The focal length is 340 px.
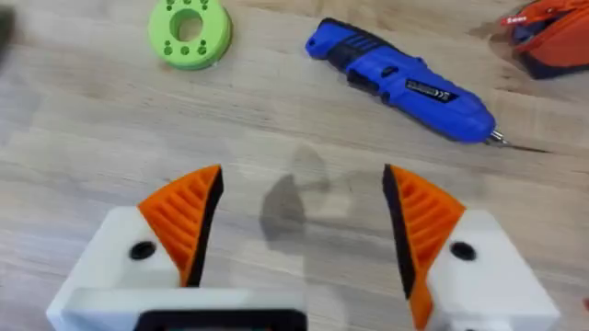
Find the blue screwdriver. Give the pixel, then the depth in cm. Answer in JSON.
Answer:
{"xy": [404, 82], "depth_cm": 32.0}

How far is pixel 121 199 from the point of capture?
0.38 meters

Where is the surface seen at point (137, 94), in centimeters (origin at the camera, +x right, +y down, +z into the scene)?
(-18.5, -7.6, 38.6)

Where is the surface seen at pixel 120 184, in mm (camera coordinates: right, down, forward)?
(-202, 27, 381)

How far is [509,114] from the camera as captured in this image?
1.172ft

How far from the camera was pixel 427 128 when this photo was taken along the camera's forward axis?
36.2 centimetres

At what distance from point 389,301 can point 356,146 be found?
16.7cm

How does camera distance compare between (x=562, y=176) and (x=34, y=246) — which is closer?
(x=562, y=176)

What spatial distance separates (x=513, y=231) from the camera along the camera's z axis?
13.76 inches

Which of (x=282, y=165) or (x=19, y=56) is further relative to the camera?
(x=19, y=56)

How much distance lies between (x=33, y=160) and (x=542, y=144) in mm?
565

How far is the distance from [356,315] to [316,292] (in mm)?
48

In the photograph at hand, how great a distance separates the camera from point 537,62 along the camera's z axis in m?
0.34

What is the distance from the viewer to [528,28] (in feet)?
1.07

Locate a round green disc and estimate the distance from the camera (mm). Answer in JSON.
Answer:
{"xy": [190, 33], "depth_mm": 386}

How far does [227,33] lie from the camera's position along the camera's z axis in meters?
0.37

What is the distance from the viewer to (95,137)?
386 mm

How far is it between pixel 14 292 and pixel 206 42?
0.36 metres
